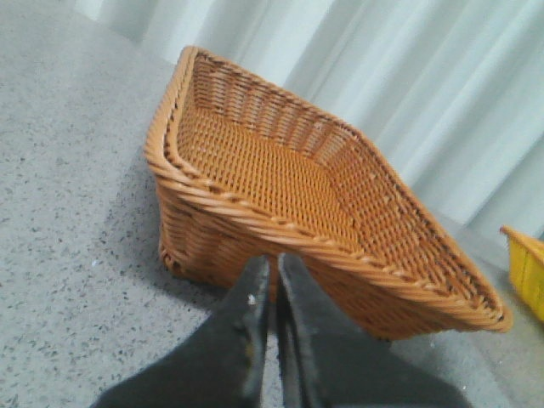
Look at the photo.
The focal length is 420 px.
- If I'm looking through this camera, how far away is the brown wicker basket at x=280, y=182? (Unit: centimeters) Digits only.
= 39.3
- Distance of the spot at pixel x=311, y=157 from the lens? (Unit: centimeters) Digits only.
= 50.8
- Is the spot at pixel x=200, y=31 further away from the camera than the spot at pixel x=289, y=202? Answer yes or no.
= yes
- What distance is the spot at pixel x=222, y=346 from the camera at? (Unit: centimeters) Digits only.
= 6.8
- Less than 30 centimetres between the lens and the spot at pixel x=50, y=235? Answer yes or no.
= yes
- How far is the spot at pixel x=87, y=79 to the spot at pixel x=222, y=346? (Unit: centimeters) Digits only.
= 37.8
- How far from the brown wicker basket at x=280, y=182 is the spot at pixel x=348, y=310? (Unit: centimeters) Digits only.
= 17.5
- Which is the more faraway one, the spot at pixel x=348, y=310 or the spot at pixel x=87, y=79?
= spot at pixel x=87, y=79
